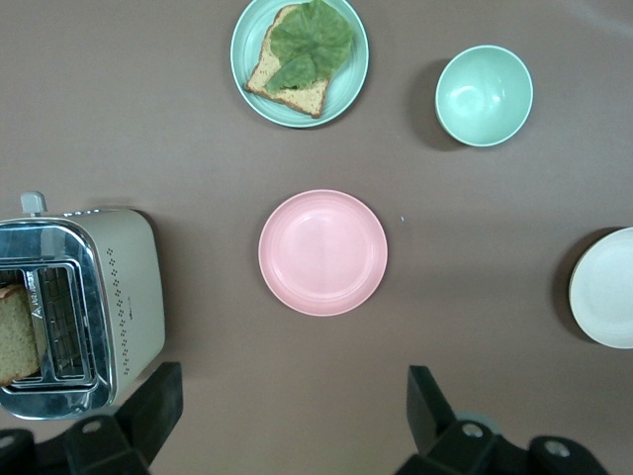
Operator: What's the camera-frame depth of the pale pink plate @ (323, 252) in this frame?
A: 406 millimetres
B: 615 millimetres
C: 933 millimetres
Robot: B
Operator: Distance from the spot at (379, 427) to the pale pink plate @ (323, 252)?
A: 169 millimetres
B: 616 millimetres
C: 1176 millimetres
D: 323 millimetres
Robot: D
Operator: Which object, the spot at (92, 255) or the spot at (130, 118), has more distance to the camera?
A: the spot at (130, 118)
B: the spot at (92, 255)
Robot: A
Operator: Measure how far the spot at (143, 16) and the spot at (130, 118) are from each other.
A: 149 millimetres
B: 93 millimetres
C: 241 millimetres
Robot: A
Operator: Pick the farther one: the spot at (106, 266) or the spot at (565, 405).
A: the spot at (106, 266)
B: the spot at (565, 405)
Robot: B
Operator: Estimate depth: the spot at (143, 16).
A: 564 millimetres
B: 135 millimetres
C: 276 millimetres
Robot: A
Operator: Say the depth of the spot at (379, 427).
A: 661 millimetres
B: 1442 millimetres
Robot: A
